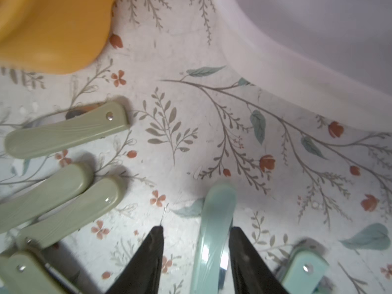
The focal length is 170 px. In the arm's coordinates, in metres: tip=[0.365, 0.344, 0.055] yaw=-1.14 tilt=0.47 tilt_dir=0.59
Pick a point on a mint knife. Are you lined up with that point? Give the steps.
Mint knife: at (215, 223)
Going straight down, the gripper lands at: (200, 213)
Error right in the image ≈ 0.012 m
Error up in the image ≈ -0.005 m
Image right, in the arm's axes = (cos(yaw), sin(yaw)) = (cos(-1.14), sin(-1.14)) = (0.418, -0.909)
Image up, in the arm's axes = (-sin(yaw), cos(yaw)) = (0.909, 0.418)
Move = error right × image right + error up × image up = 0.012 × (0.418, -0.909) + (-0.005) × (0.909, 0.418) = (0.000, -0.013) m
Target = tip + move = (0.365, 0.344) + (0.000, -0.013) = (0.365, 0.331) m
Distance to move = √(0.000² + (-0.013)²) = 0.013 m
Lined up (within 0.02 m)? 0.013 < 0.02, so yes
